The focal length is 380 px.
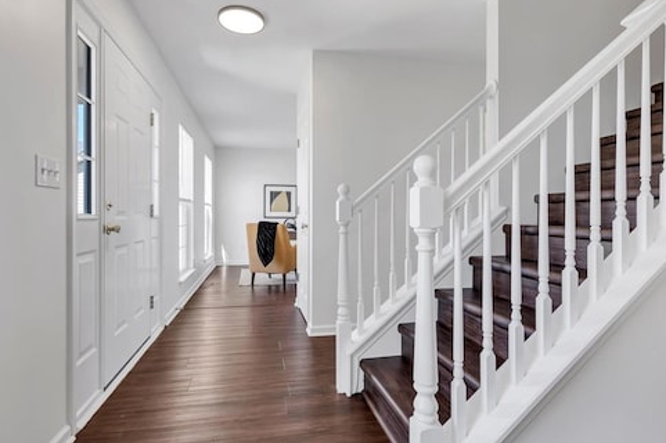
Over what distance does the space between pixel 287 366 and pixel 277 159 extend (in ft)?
19.3

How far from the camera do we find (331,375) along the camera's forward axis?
2264mm

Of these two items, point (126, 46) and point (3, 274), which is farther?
point (126, 46)

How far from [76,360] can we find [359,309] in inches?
53.4

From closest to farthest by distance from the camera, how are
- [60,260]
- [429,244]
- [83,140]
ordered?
[429,244] → [60,260] → [83,140]

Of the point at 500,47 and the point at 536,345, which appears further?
the point at 500,47

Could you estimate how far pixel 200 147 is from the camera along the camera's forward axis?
545cm

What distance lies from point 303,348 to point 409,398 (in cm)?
126

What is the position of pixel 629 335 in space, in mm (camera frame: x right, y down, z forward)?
(907, 350, 1161)

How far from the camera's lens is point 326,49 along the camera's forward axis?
3008 millimetres

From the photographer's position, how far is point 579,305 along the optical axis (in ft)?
3.93

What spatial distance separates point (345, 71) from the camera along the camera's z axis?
3079 mm

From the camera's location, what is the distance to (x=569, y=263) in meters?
1.18

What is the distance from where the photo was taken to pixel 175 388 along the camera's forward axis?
6.86ft

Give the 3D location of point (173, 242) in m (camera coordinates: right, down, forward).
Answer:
(-1.53, 0.21, 3.61)

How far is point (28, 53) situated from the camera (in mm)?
1323

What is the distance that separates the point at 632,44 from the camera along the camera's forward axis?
1.20 meters

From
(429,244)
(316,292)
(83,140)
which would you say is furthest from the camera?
(316,292)

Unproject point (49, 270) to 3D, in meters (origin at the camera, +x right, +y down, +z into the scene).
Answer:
(-1.10, 0.19, 1.46)

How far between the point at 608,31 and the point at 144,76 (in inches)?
121

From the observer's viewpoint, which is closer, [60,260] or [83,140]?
[60,260]

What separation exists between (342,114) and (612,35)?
185cm

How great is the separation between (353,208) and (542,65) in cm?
146
